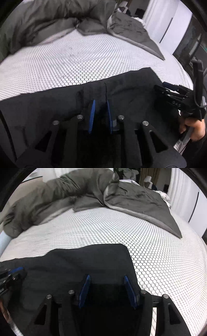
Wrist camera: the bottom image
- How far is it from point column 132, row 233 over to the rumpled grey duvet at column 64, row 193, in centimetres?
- 57.7 cm
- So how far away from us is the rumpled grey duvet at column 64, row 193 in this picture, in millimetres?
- 401 mm
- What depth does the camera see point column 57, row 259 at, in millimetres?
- 140 mm
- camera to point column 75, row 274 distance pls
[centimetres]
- 12.3 cm
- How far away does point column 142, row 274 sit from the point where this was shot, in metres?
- 0.148 m
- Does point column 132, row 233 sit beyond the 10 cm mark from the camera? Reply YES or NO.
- YES
